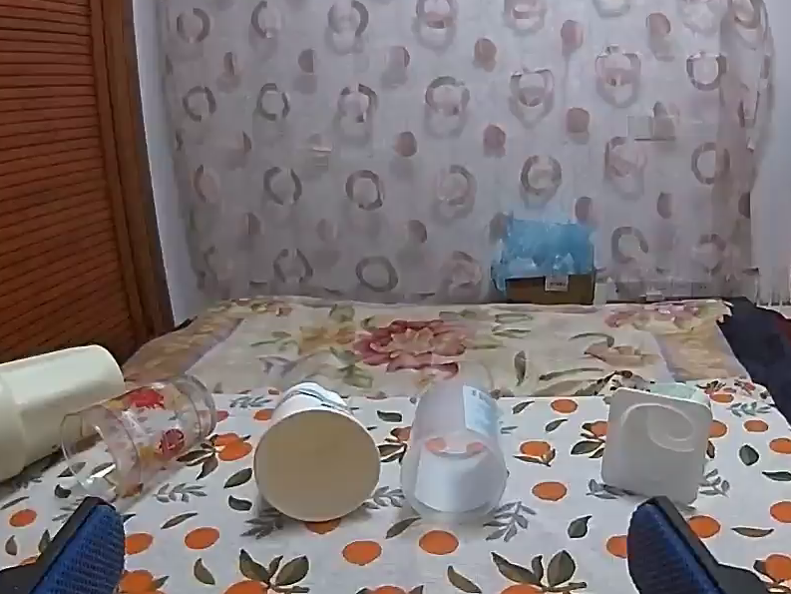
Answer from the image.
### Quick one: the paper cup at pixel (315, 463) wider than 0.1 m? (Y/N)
N

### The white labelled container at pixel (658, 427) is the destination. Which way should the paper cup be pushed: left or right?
right

